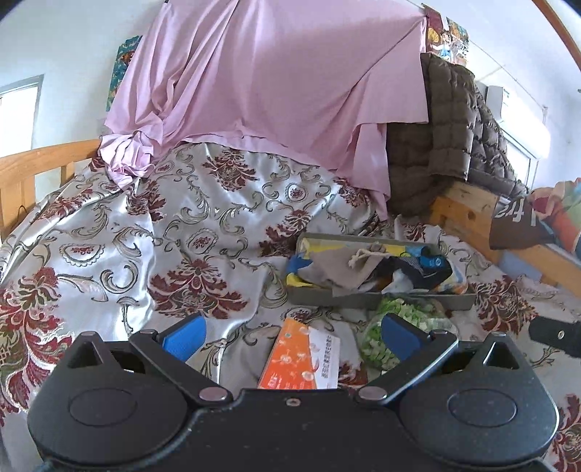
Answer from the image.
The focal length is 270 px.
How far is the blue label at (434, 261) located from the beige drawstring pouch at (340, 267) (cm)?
About 17.5 centimeters.
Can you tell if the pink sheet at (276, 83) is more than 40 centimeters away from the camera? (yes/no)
Yes.
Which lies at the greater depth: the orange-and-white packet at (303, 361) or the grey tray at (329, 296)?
The grey tray.
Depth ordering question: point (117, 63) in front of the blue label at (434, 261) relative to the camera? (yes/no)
No.
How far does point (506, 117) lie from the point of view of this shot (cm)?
About 113.1 centimeters.
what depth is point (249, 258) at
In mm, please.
About 571 millimeters.
